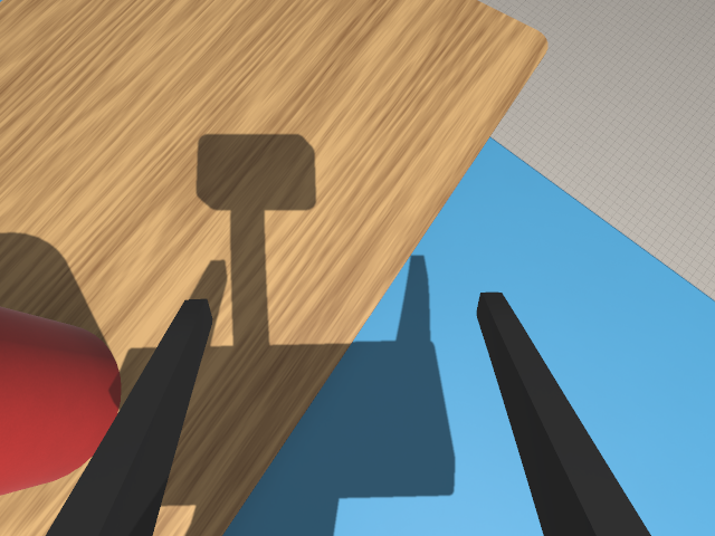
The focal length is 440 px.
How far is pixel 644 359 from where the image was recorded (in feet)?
0.71

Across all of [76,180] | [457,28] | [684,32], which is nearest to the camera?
[76,180]

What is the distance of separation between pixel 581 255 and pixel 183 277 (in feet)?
0.67

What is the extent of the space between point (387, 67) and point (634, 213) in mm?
1007

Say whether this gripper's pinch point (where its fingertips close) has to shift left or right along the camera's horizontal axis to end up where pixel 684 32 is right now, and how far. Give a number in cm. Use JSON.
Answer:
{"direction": "right", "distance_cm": 88.3}

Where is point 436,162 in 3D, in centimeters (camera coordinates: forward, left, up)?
(24.4, -4.3, 5.8)

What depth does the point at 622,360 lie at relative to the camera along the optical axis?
21.6 cm

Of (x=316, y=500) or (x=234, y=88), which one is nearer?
(x=316, y=500)

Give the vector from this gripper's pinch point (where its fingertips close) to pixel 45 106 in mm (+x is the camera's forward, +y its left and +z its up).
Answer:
(106, 175, 105)

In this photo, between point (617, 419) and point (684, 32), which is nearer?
point (617, 419)

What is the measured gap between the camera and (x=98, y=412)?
19.2 centimetres

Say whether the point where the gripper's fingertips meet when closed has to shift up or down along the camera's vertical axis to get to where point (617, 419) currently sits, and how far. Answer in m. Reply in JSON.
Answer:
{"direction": "down", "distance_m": 0.058}

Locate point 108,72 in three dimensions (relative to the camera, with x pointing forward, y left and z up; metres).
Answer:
(0.261, 0.146, 0.115)

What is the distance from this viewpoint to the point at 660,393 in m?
0.21

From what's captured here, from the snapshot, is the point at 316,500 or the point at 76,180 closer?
the point at 316,500

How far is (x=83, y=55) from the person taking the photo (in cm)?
26.4

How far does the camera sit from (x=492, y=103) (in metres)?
0.26

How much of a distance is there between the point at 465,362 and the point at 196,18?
10.08 inches

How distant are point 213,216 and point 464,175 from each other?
13.7 centimetres

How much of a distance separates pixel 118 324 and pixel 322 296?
10.1 cm

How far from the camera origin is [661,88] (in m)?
1.14

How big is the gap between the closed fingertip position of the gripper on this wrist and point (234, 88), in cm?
17.3

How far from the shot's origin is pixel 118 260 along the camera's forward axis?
0.747 feet

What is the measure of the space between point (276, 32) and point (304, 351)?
0.19 m

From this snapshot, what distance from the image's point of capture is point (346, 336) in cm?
21.7

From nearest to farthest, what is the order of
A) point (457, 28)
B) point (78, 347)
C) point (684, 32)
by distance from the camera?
point (78, 347)
point (457, 28)
point (684, 32)

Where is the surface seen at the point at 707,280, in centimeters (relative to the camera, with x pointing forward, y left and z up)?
(99.8, -78.8, -2.9)
